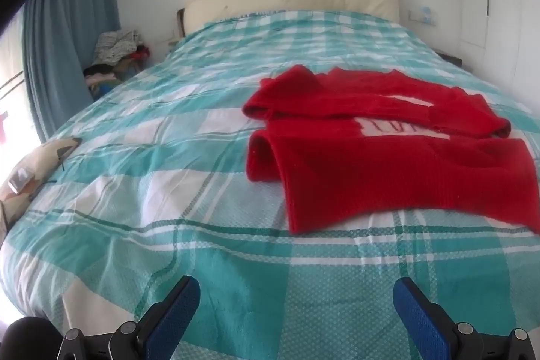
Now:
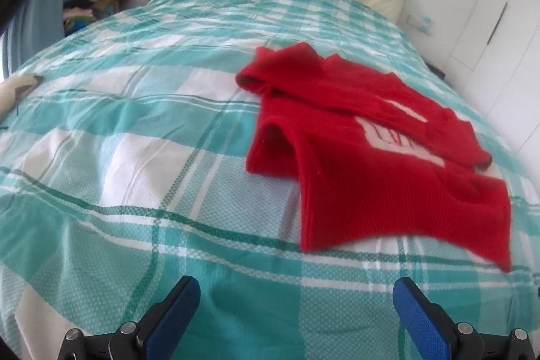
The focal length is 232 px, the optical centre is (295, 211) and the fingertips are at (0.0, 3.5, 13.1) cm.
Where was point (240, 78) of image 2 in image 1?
[245, 110]
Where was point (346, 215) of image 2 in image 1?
[332, 198]
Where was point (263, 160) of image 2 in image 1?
[258, 169]
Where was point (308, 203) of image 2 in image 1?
[290, 195]
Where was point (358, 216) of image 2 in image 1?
[346, 198]
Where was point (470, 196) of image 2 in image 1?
[479, 162]
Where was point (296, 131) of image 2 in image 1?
[275, 138]
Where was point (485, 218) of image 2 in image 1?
[501, 181]
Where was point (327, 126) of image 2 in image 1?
[324, 132]
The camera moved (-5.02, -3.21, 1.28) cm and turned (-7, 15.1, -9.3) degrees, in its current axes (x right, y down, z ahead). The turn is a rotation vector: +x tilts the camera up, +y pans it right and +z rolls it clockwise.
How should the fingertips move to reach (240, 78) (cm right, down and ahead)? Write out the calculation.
Match in image 1: (245, 110)
Lens distortion: too large to triangulate
Estimated depth ≈ 24.9 cm
Right of the camera ≈ -6.8 cm
Down from the camera ≈ -16.5 cm
From the fingertips = (right, down, depth) - fingertips = (-6.8, -16.5, 24.9) - (0.0, 3.5, 13.1) = (-6.8, -20.0, 11.8) cm
Would the fingertips close on that exact spot? no
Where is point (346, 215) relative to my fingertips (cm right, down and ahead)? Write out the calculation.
Match in image 1: (332, 198)
Lens distortion: small
With the camera's turn undone = (332, 198) rotated by (7, -15.1, 9.3) degrees = (275, 171)
Parallax in x = 275 - 346 = -71 px
Pixels from centre = 275 - 295 = -20 px
Depth = (focal length · move right - pixels from centre · move ahead) / parallax = (232 · (-5.02) - (-20) · 1.28) / (-71) = (-1164.64 - (-25.6)) / (-71) = -1139.04 / (-71) = 16.0 cm
Right of the camera = (x - centre x) · depth / focal length = (346 - 295) · 16.0 / 232 = 3.5 cm
Down from the camera = (y - centre y) · depth / focal length = (215 - 211) · 16.0 / 232 = 0.3 cm
From the fingertips = (right, down, depth) - fingertips = (3.5, 0.3, 16.0) - (0.0, 3.5, 13.1) = (3.5, -3.2, 2.9) cm
Would the fingertips close on that exact spot? no
